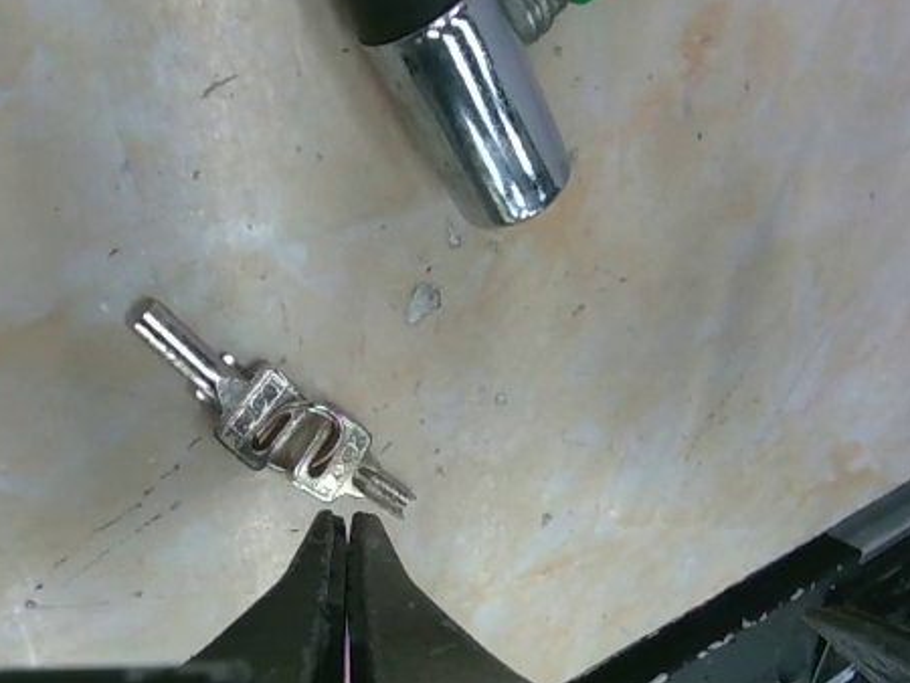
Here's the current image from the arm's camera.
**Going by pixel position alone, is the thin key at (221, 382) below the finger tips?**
No.

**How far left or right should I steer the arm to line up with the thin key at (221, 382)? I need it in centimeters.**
Left 2.5 centimetres.

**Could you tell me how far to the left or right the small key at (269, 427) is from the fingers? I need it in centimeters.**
Left 1.6 centimetres.

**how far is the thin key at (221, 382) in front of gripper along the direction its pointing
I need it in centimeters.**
2.1 centimetres.

